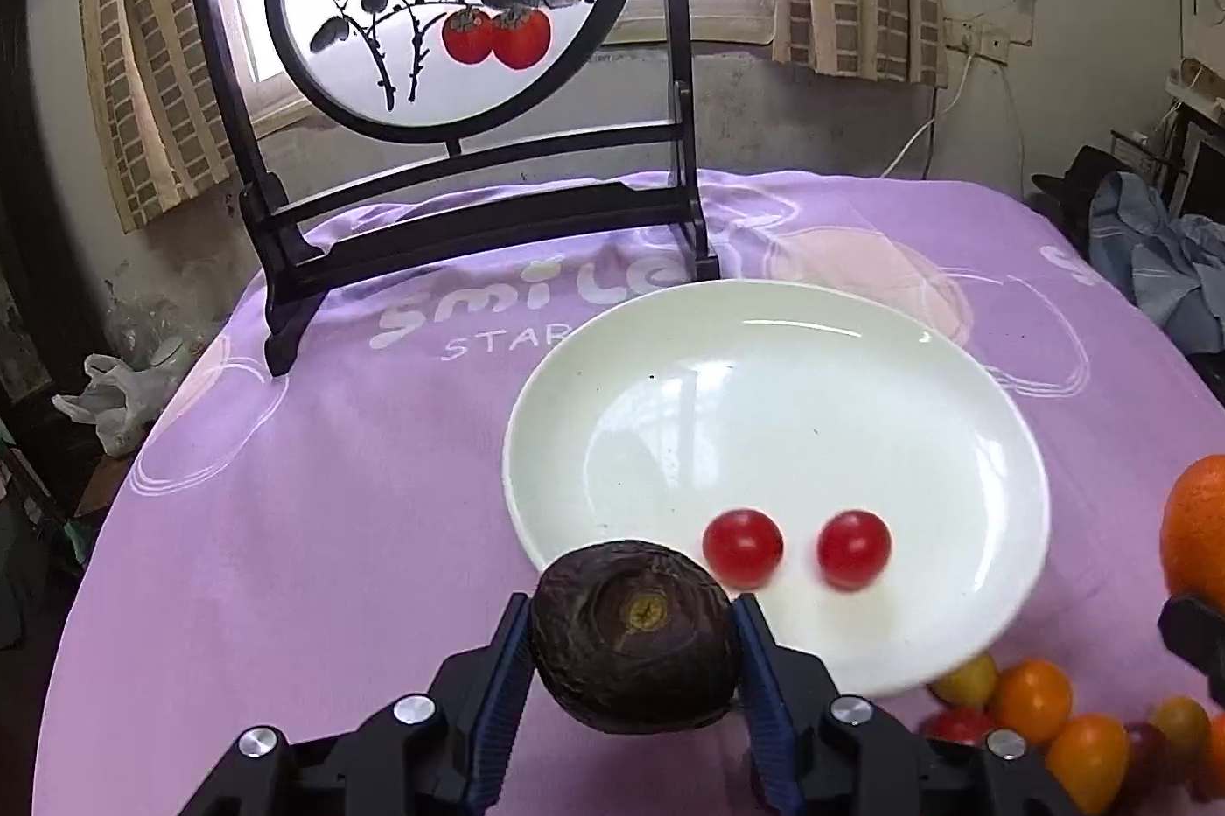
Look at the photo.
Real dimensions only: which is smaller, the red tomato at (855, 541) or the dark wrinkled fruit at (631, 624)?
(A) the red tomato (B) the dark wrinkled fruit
(A)

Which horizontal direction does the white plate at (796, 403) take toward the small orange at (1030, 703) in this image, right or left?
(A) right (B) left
(A)

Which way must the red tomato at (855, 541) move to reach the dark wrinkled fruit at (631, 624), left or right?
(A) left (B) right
(A)

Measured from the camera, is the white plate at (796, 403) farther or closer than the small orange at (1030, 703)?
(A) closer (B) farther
(B)

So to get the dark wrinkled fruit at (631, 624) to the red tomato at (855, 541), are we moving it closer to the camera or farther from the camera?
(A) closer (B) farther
(B)

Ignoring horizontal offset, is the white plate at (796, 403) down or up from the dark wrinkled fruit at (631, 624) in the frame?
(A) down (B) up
(B)

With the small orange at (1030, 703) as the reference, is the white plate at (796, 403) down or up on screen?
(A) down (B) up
(B)

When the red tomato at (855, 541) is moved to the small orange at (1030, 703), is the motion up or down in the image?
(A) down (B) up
(A)

